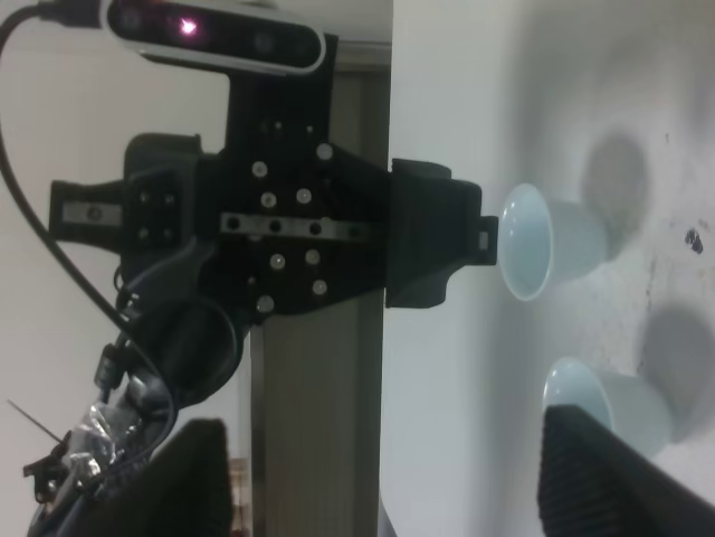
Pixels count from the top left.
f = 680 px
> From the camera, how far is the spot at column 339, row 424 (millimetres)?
1481
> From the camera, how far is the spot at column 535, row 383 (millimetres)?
408
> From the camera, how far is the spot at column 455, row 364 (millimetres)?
534
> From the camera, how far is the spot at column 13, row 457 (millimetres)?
1128
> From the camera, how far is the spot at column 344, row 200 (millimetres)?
255
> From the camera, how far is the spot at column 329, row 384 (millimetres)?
1448
